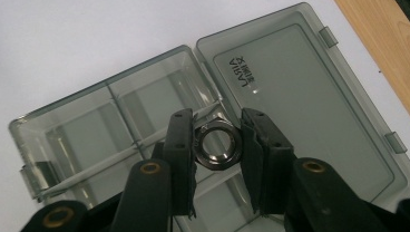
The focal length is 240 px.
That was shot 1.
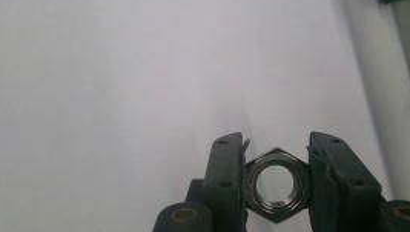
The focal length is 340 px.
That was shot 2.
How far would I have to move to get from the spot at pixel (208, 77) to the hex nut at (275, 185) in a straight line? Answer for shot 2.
About 2.1 inches, straight-line.
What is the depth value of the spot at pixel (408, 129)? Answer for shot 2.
About 5.3 inches from the camera.
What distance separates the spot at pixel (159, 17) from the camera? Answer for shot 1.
It's 8.7 inches away.
